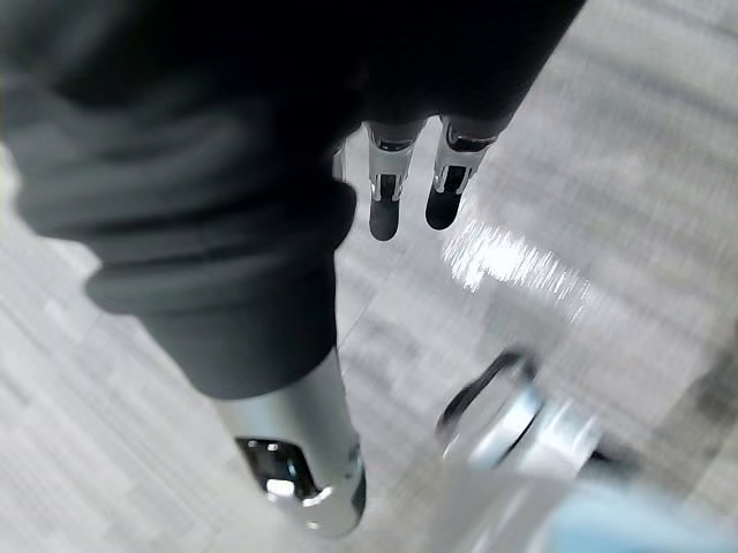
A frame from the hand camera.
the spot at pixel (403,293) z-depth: 54.8 cm
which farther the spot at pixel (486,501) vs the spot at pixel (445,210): the spot at pixel (486,501)
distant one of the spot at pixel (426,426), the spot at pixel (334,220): the spot at pixel (426,426)
